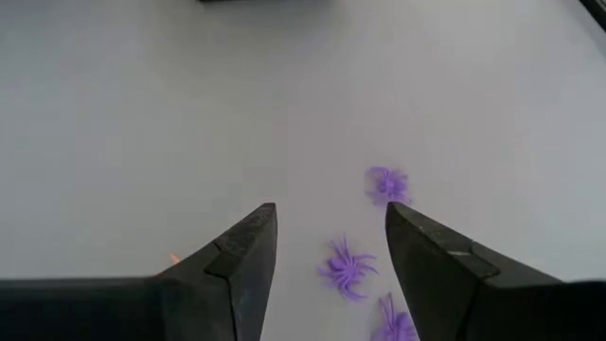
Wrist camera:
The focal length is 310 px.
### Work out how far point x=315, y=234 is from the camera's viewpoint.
17.2 centimeters

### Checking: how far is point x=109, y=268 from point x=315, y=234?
10.2 centimeters

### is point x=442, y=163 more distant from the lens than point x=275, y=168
Yes

